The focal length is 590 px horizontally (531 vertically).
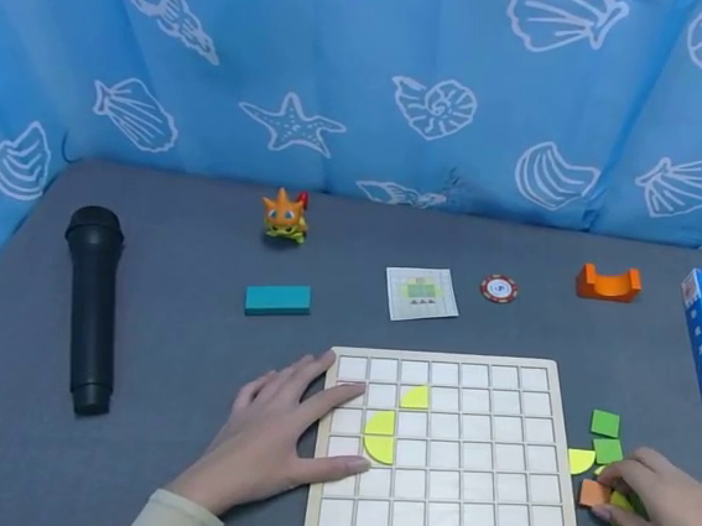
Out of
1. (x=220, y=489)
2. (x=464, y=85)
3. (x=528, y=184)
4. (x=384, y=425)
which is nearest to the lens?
(x=220, y=489)

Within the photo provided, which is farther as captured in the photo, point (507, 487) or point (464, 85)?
point (464, 85)

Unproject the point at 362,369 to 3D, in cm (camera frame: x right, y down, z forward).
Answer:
(1.2, 11.2, 55.8)

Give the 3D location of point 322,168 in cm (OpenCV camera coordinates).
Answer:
(-3.0, -12.0, 70.2)

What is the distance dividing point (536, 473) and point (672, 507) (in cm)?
12.4

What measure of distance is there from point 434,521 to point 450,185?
0.407m

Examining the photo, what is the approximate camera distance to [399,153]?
25.90 inches

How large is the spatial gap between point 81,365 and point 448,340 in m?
0.330

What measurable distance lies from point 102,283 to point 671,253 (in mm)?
622

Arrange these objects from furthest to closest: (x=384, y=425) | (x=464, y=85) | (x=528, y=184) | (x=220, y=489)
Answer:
1. (x=528, y=184)
2. (x=464, y=85)
3. (x=384, y=425)
4. (x=220, y=489)

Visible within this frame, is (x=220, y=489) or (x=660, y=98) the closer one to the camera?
(x=220, y=489)

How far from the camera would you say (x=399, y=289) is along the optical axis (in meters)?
0.621

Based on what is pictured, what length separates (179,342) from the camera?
1.947 ft

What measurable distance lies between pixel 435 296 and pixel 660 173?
275mm

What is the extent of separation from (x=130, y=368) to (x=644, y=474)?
0.461 meters

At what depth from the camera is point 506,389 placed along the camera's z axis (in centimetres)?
54.0

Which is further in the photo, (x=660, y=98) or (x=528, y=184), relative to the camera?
(x=528, y=184)

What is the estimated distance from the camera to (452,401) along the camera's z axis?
20.96 inches

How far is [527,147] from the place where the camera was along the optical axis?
1.983ft

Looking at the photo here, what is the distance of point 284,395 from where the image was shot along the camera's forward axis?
50.9 cm

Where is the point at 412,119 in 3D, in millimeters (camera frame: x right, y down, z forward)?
(64, -161, 610)

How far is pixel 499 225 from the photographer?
0.692m

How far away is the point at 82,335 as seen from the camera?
57.1 centimetres
